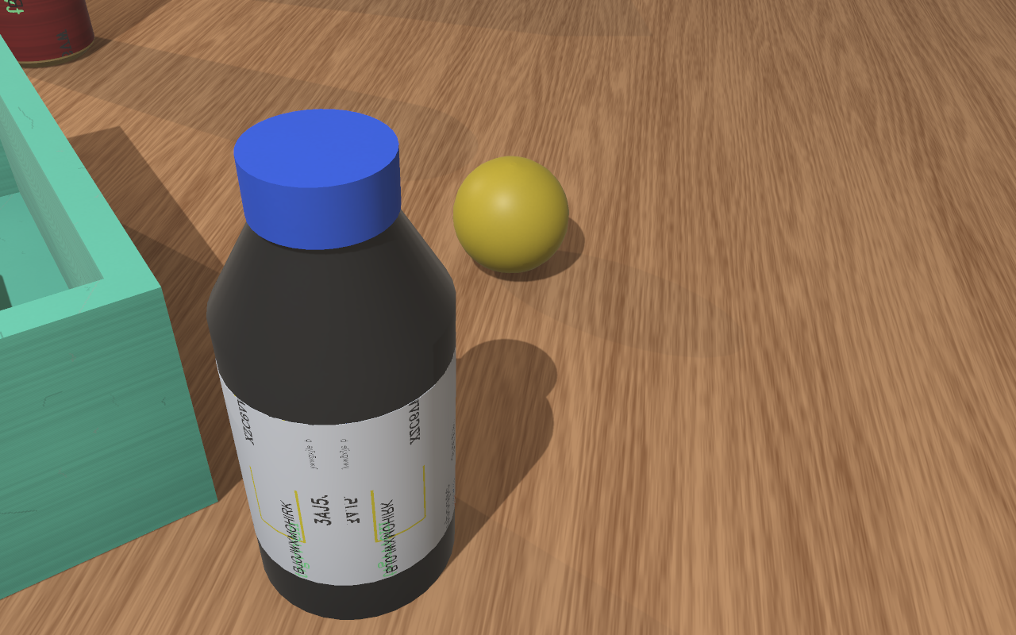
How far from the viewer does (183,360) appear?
286mm

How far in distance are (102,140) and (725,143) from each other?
288 mm

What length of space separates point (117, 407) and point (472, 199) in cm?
14.2

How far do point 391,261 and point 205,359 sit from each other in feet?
0.47

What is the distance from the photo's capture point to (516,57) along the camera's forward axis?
48.6 cm

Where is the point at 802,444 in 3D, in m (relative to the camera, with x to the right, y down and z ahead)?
(0.091, 0.039, 0.269)

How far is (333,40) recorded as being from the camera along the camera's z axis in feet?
1.62

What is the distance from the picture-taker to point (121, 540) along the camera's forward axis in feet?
0.75

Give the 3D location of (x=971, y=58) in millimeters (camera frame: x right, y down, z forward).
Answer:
(272, -152, 513)

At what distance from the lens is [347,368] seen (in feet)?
0.54

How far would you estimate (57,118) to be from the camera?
409 millimetres

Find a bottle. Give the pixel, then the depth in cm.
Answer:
[338,367], 16.5 cm

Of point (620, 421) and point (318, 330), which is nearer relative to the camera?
point (318, 330)

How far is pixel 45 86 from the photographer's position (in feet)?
1.43

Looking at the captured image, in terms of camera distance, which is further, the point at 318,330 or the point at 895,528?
the point at 895,528

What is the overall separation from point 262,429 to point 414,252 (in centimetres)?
4.8

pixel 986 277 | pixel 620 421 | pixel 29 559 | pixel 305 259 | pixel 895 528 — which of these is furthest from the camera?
pixel 986 277

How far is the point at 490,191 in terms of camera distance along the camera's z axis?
0.994 ft
